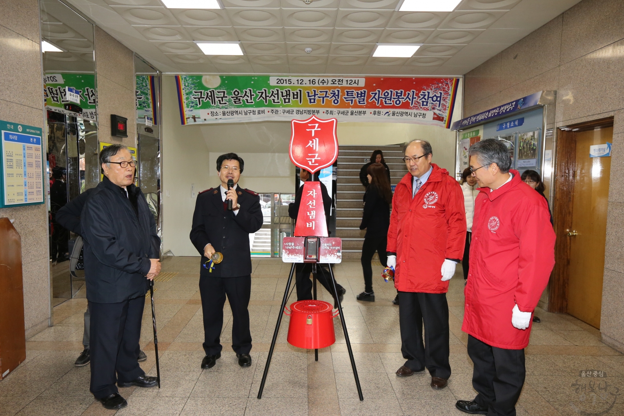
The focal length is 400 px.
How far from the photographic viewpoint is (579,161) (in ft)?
14.0

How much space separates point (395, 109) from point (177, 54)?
11.5 feet

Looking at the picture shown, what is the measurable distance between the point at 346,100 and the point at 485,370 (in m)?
5.11

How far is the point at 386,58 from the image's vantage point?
19.3 feet

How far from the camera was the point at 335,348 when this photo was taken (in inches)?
135

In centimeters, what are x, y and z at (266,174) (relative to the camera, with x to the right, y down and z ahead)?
(-102, -76, 899)

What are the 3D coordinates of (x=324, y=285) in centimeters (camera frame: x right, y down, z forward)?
(13, 80, 411)

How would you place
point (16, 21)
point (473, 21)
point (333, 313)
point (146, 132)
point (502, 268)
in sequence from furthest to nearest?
point (146, 132) → point (473, 21) → point (16, 21) → point (333, 313) → point (502, 268)

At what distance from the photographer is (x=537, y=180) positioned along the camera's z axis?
12.7 feet

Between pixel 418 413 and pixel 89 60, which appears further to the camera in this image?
pixel 89 60

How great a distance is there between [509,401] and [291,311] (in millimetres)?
1317

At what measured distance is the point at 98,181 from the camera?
4.90 m

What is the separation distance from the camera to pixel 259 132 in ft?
27.6

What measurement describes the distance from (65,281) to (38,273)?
31.7 inches

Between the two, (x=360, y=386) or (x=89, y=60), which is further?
(x=89, y=60)

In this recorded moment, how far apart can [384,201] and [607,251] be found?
2.20 m

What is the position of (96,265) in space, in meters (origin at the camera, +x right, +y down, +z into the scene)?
(-1.30, 0.35, 2.40)

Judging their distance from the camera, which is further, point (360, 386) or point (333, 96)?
point (333, 96)

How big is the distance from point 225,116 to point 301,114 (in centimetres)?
126

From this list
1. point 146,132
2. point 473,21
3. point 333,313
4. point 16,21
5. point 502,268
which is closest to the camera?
point 502,268

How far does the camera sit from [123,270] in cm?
236

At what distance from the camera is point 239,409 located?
8.15 ft

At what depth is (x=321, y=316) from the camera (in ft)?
8.20
